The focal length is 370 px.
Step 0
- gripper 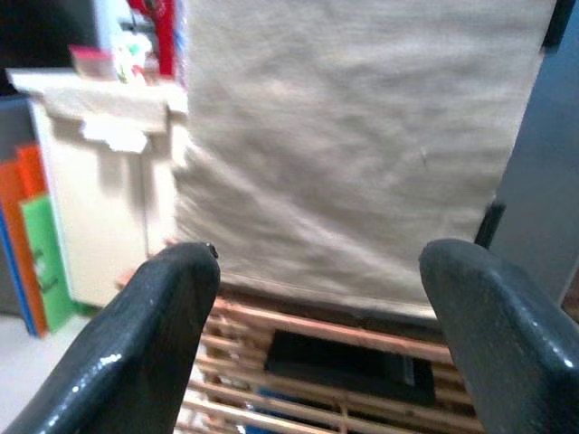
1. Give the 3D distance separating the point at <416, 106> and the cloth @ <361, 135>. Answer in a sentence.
The direct distance between the point at <416, 106> and the cloth @ <361, 135> works out to 4.6cm.
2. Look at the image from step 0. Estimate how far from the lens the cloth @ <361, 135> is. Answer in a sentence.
The cloth @ <361, 135> appears at a camera distance of 29.2cm.
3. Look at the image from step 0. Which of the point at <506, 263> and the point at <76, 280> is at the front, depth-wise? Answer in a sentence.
Between the point at <506, 263> and the point at <76, 280>, the one more in the foreground is the point at <506, 263>.
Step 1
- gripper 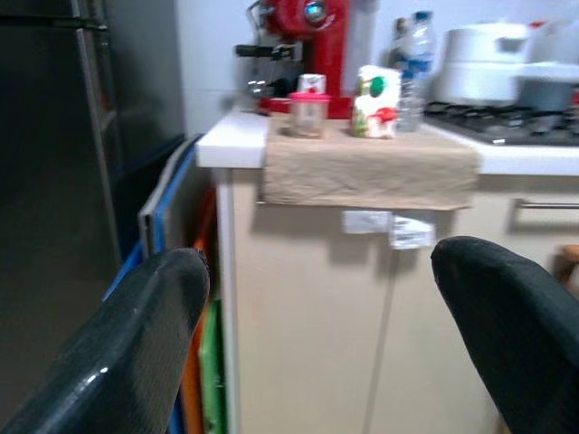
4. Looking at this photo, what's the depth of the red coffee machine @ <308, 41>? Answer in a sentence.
The distance between the camera and the red coffee machine @ <308, 41> comes out to 80.0cm.
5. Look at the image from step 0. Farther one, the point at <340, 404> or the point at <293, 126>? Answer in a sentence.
Comparing the point at <293, 126> and the point at <340, 404>, the more distant object is the point at <340, 404>.
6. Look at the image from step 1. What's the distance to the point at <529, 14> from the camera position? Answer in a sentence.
The point at <529, 14> lies at roughly 93.6cm from the camera.
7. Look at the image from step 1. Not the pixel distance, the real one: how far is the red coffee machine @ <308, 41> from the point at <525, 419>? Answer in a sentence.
The distance separating the red coffee machine @ <308, 41> and the point at <525, 419> is roughly 84.7cm.
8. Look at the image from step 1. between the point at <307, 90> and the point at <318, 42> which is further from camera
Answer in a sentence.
Of the two, the point at <307, 90> and the point at <318, 42>, the farther is the point at <318, 42>.
